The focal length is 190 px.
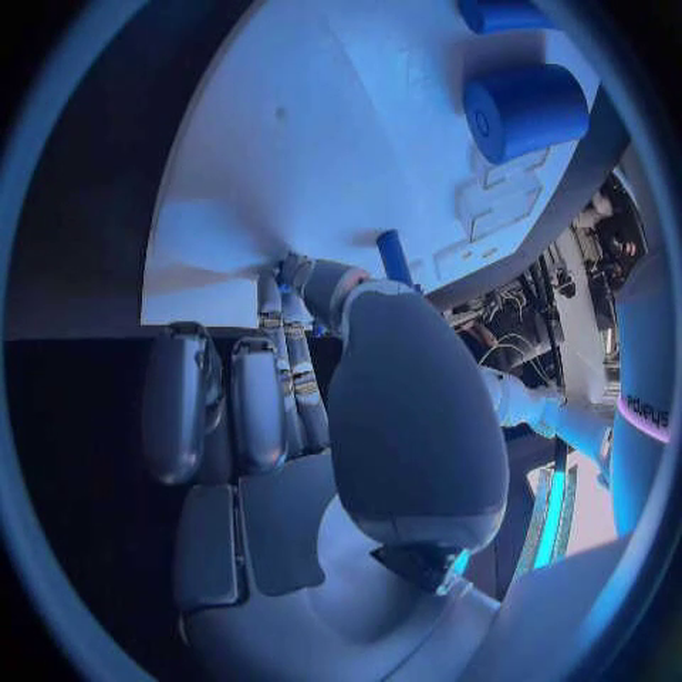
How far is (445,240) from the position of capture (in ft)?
0.550

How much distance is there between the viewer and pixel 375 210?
0.113m

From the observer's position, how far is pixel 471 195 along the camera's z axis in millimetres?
107

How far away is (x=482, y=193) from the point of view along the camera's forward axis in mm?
99

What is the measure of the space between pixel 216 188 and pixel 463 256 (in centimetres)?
25.9

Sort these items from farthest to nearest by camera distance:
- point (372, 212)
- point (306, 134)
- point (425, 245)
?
point (425, 245) > point (372, 212) > point (306, 134)

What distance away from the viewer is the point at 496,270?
1.129 feet

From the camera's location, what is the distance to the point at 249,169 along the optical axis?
66 millimetres

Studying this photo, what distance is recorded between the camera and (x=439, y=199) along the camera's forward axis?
0.113 meters

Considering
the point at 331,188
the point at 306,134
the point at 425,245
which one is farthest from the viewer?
the point at 425,245

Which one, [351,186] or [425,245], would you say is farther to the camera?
[425,245]

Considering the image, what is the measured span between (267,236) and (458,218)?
157 millimetres

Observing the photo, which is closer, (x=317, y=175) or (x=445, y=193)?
(x=317, y=175)

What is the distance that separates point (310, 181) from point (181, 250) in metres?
0.080

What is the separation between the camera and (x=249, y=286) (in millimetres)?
147

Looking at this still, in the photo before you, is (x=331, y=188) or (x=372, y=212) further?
(x=372, y=212)

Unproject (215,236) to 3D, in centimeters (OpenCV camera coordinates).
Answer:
(-6.8, -4.6, 8.9)

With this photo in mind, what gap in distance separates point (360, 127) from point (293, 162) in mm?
32

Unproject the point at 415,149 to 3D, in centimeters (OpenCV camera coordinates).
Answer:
(4.1, -7.9, 7.6)

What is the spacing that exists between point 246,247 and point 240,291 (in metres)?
0.052

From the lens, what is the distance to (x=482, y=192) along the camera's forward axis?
98 mm

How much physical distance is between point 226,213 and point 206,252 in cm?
2.9

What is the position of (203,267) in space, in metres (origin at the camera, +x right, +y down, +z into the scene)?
(-0.088, -0.038, 0.106)
